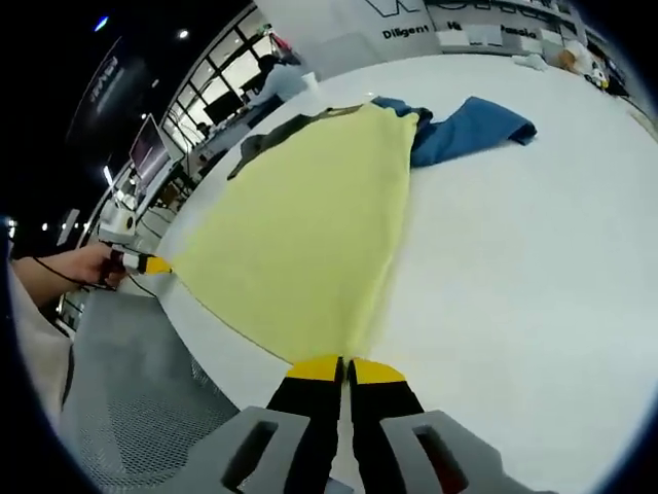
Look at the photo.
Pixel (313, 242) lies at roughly 18.8 cm from the camera.
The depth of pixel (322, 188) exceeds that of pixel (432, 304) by 10.5 cm.
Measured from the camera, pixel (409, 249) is 14.8 cm away.
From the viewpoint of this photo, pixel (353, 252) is 16.3 cm away.
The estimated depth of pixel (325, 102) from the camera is 48.5 cm.
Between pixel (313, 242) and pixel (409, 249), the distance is 8.3 cm.
